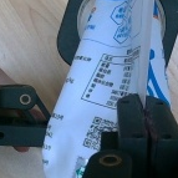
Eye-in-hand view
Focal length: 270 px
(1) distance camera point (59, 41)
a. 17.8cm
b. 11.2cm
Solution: a.
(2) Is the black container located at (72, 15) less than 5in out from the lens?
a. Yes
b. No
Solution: b.
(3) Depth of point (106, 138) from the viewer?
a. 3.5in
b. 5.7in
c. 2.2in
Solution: a.
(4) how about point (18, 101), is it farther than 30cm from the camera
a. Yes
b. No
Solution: b.
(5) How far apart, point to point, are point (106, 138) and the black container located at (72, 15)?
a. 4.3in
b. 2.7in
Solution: a.
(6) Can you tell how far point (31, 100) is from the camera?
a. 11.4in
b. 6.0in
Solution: b.
